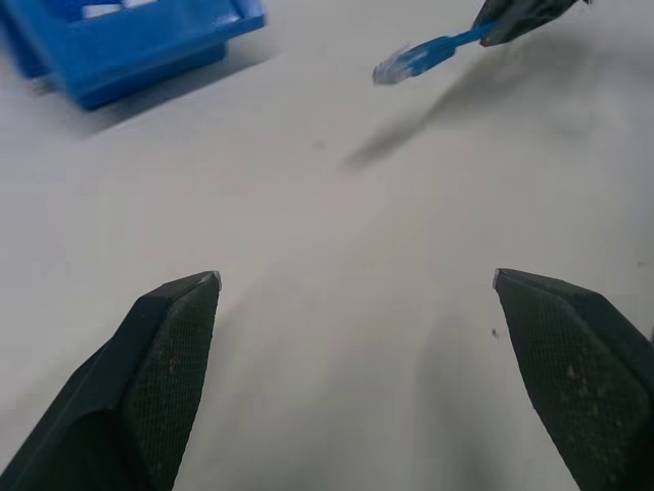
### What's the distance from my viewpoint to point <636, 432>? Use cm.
About 5.8 centimeters.

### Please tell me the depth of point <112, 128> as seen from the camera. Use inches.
About 8.0 inches.

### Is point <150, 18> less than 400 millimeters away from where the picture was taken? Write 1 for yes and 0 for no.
1

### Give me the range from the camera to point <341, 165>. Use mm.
About 199 millimeters.

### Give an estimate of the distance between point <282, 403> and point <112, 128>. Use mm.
About 166 millimeters.

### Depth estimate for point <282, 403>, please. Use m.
About 0.120 meters.

